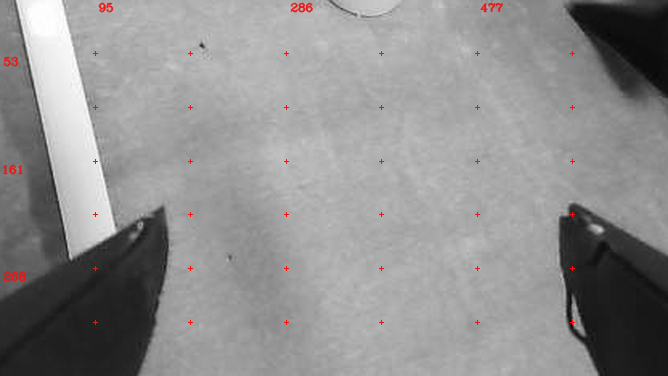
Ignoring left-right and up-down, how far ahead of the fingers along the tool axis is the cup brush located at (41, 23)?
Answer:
187 mm
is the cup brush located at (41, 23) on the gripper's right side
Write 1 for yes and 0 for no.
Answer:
0
